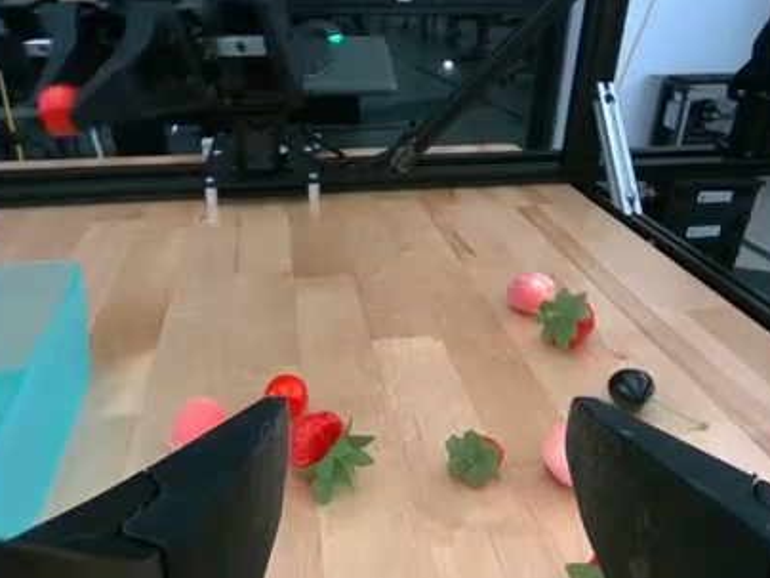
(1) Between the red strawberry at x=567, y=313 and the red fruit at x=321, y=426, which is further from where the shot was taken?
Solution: The red strawberry
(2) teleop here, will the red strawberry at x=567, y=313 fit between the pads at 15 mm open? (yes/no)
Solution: No
